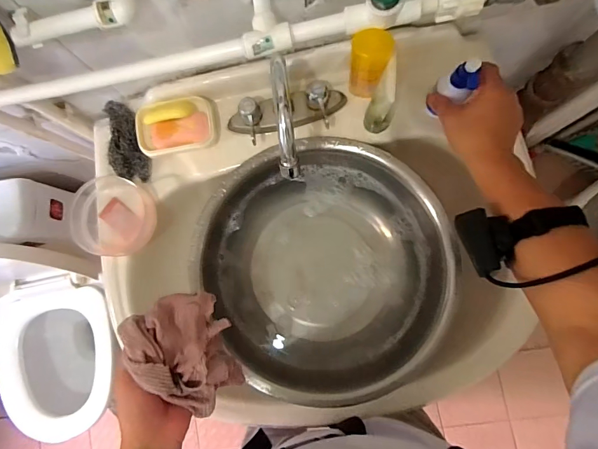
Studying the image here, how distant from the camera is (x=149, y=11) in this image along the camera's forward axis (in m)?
0.44

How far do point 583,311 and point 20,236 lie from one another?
92.9 cm

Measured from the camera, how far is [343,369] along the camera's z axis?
626mm

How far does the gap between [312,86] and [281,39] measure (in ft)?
0.41

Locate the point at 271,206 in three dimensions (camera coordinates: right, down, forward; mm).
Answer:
(-49, -31, 668)

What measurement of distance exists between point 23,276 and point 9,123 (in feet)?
2.15

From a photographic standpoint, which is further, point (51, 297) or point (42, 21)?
point (51, 297)

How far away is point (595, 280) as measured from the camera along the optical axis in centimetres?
36.7

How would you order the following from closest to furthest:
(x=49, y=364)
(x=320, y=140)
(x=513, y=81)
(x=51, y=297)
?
1. (x=320, y=140)
2. (x=513, y=81)
3. (x=51, y=297)
4. (x=49, y=364)

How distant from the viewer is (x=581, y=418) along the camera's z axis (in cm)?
29.3

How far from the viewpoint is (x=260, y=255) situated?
673 millimetres

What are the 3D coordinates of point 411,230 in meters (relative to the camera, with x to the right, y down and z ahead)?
(0.174, 0.009, 0.638)

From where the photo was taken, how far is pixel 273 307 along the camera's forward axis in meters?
0.67

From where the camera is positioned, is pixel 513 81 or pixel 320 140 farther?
pixel 513 81

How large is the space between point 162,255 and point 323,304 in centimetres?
28.8

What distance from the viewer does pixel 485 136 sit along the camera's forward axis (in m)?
0.48

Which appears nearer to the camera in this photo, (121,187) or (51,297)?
(121,187)

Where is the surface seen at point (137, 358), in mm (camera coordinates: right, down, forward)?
(-153, 127, 360)

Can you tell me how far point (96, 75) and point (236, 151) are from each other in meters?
0.23

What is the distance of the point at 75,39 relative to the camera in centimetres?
46.4

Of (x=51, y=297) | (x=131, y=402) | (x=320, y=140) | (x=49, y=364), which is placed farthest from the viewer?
(x=49, y=364)

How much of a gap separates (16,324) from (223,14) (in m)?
1.01

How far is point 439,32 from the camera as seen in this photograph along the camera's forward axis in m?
0.61
